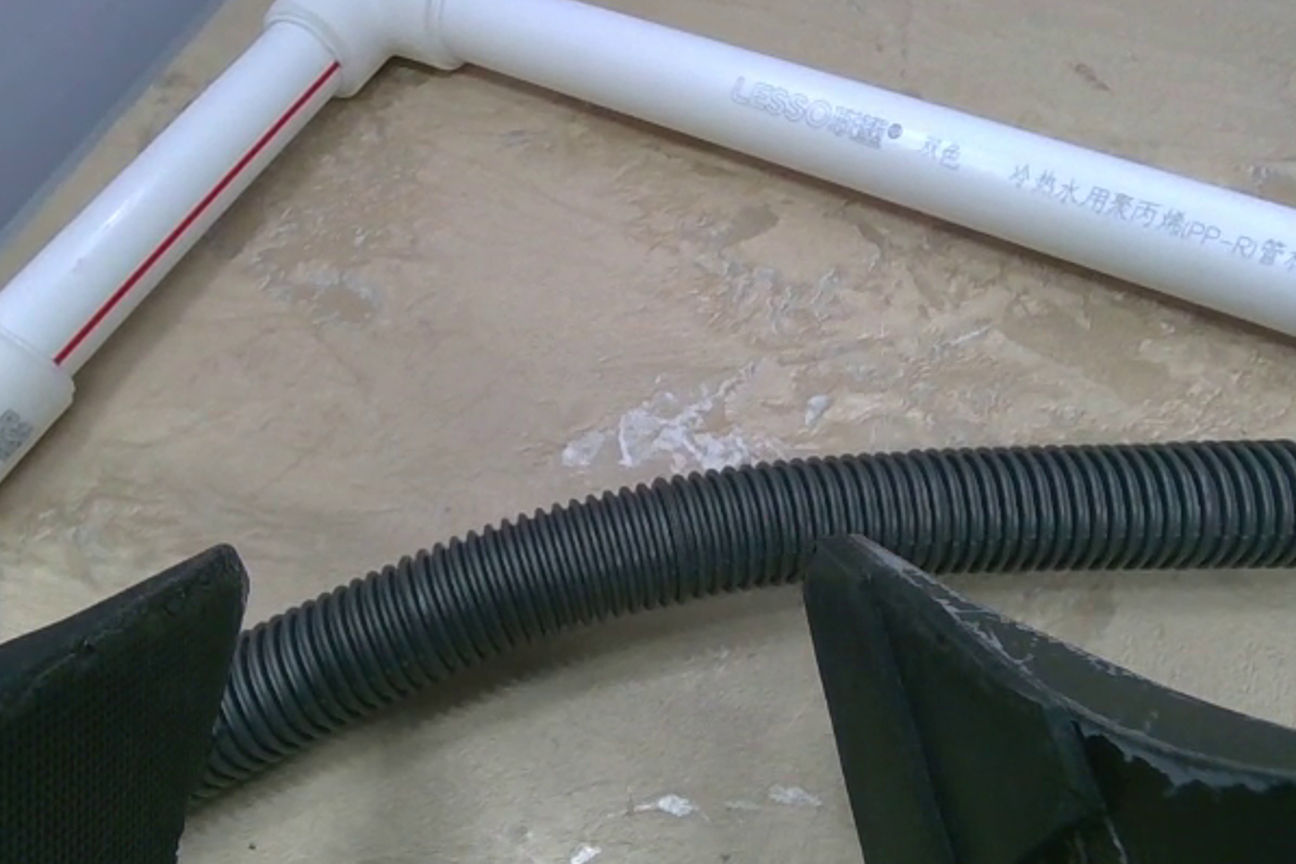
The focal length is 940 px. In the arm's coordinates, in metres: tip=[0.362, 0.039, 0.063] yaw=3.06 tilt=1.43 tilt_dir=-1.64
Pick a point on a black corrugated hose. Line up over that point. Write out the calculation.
Black corrugated hose: at (1240, 502)
Going straight down, the gripper lands at: (562, 630)
Offset right in the image ~ 0.127 m
Offset up in the image ~ 0.018 m
Image right, in the arm's axes = (cos(yaw), sin(yaw)) = (cos(3.06), sin(3.06)) = (-0.997, 0.082)
Image up, in the arm's axes = (-sin(yaw), cos(yaw)) = (-0.082, -0.997)
Move = offset right * image right + offset up * image up = 0.127 * (-0.997, 0.082) + 0.018 * (-0.082, -0.997) = (-0.128, -0.008) m
Target = tip + move = (0.362, 0.039) + (-0.128, -0.008) = (0.234, 0.031) m
Distance to move = sqrt((-0.128)**2 + (-0.008)**2) = 0.128 m
Lined up to begin with (within 0.02 m)? 0.128 >= 0.02, so no
